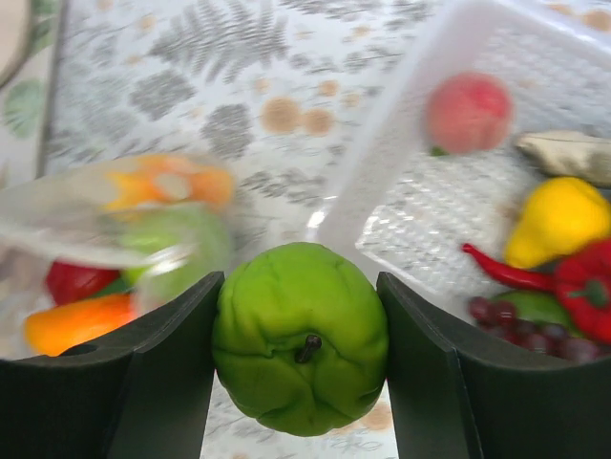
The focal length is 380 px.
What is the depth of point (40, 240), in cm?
16.5
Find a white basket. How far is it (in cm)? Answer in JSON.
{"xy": [399, 210], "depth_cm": 38.1}
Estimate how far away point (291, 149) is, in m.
0.400
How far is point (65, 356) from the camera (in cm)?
7.0
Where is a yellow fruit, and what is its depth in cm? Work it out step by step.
Position in the image: (565, 214)
Opposite edges: (540, 185), (565, 255)
Span in pixels = √((565 - 540)² + (255 - 185)²) = 74 px
Physical span ≈ 6.2 cm
Depth = focal length · physical span / span in pixels = 380 · 6.2 / 74 = 31.8 cm
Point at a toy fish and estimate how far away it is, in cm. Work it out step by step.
Position in the image: (571, 153)
Opposite edges: (559, 175), (569, 130)
Span in pixels = √((569 - 559)² + (175 - 130)²) = 46 px
Physical span ≈ 3.9 cm
Depth = focal length · physical span / span in pixels = 380 · 3.9 / 46 = 32.2 cm
